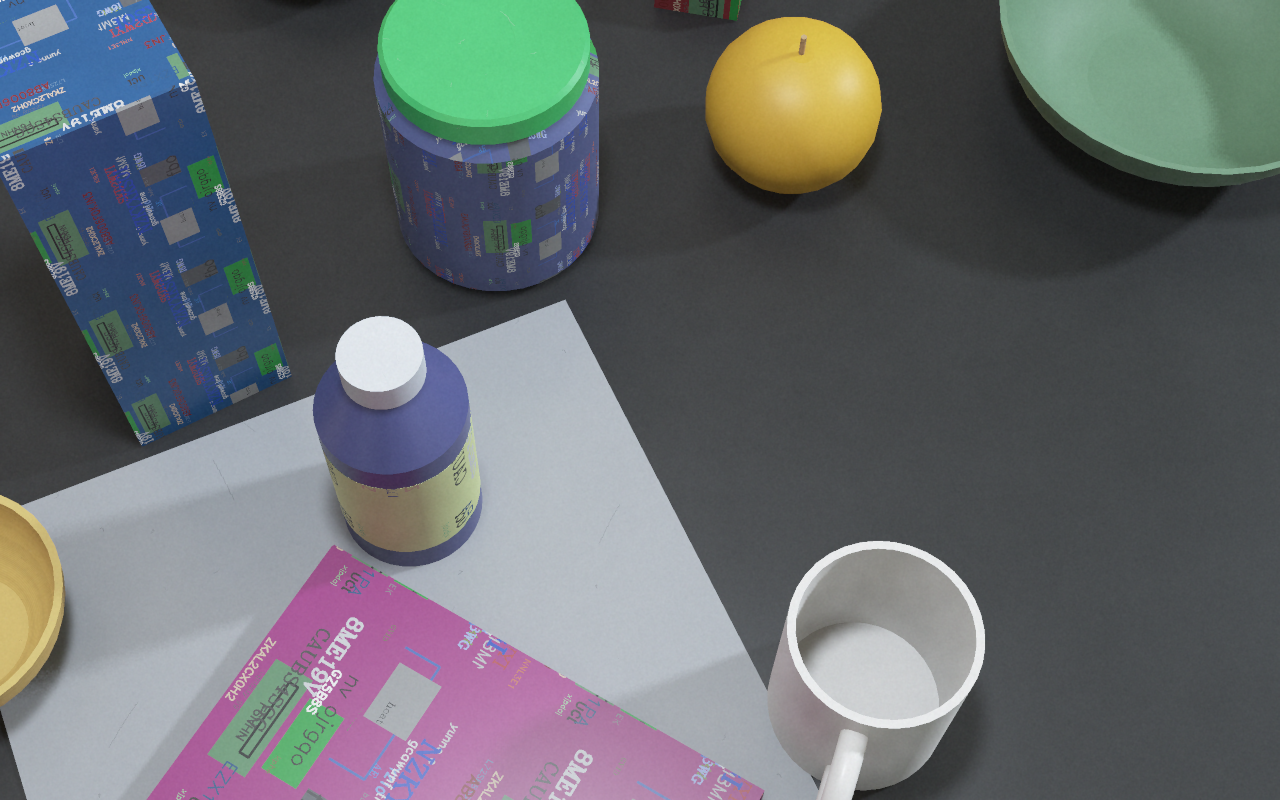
Is it pixel [657, 445] or the bottle at [399, 443] that's farther from the camera? Return JSON. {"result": "pixel [657, 445]"}
Depth estimate for the jar at [491, 136], please. Give it in cm. Return JSON. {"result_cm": 64.0}
What's the camera depth reading for pixel [609, 114] (cm)? Return JSON. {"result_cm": 78.4}
Along the viewing direction, how far away is pixel [992, 474] (cm)? Return JSON. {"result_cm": 70.0}
